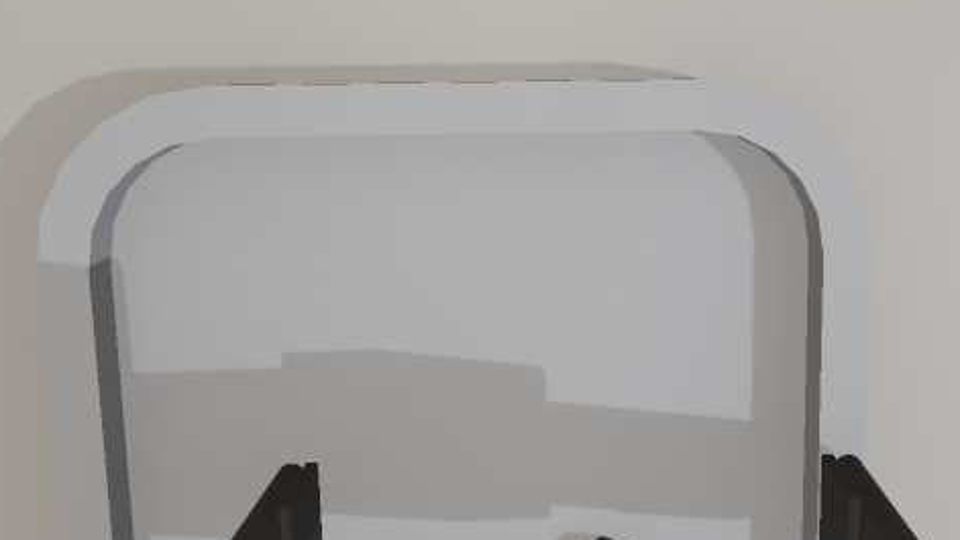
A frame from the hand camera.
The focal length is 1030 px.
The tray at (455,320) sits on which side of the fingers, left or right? Easy: left.
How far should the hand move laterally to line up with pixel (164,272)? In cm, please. Something like 6.2 centimetres to the left.
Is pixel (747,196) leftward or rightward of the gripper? I'm going with right.
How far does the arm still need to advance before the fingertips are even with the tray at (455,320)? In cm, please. Around 0.8 centimetres to go.
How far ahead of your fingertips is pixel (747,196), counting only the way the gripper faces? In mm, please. Approximately 11 millimetres.
